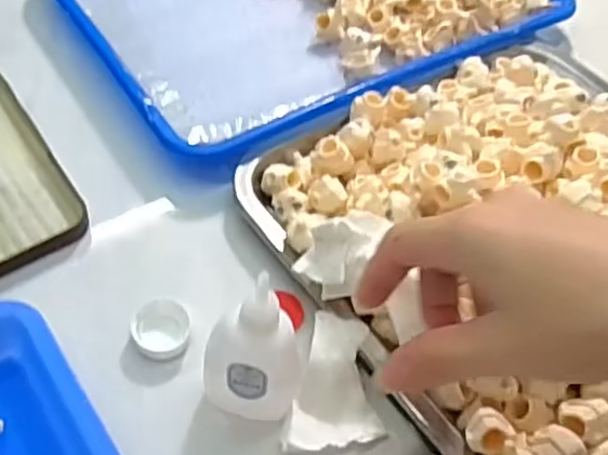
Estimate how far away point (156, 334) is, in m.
0.360
